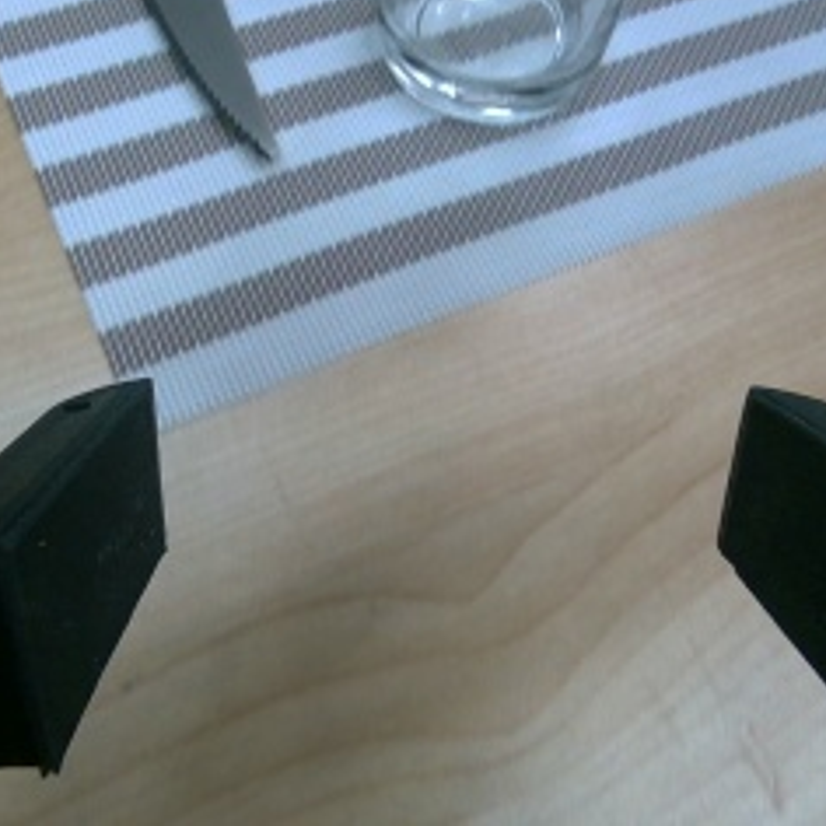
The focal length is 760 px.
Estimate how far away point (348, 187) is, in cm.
17.8
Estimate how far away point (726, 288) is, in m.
0.175
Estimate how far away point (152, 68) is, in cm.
18.6
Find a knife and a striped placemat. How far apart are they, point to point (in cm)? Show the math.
Knife: at (222, 54), depth ≈ 18.5 cm
Striped placemat: at (257, 264), depth ≈ 17.0 cm
Difference in the image plane ≈ 5.5 cm
Depth difference = 18.5 − 17.0 = 1.5 cm
Straight-line distance = √(difference in the image plane² + depth difference²) = √(5.5² + 1.5²) = 5.7 cm
